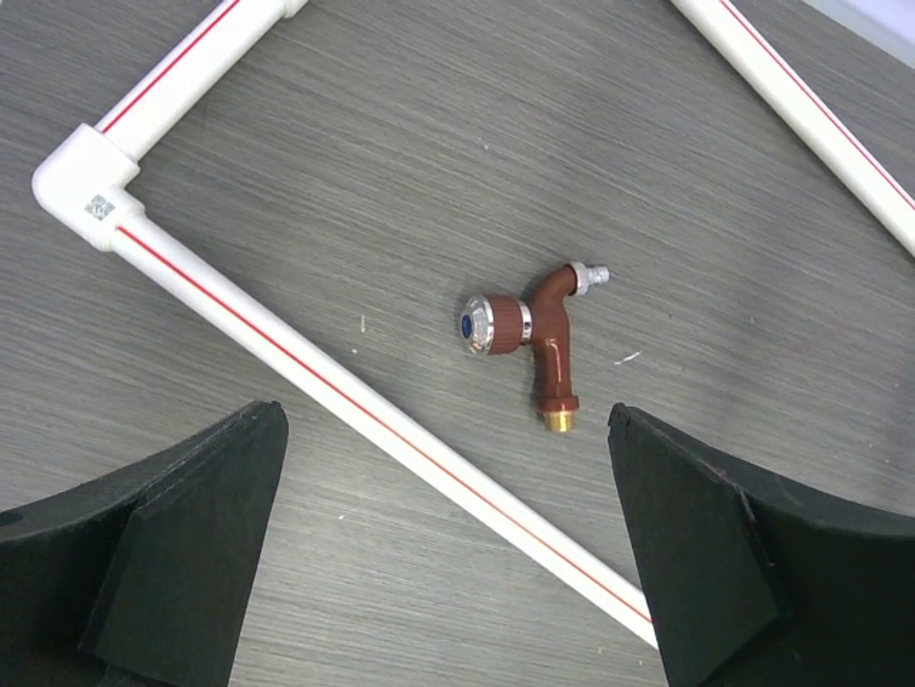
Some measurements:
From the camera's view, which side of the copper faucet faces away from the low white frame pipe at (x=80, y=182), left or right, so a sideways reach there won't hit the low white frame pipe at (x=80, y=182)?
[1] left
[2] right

2

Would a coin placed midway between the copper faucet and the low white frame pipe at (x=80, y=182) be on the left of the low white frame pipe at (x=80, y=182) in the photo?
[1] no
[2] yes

1

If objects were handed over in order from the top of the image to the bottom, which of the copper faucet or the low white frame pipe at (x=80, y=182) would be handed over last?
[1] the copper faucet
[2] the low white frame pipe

1

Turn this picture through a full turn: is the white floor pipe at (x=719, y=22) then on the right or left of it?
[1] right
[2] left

1

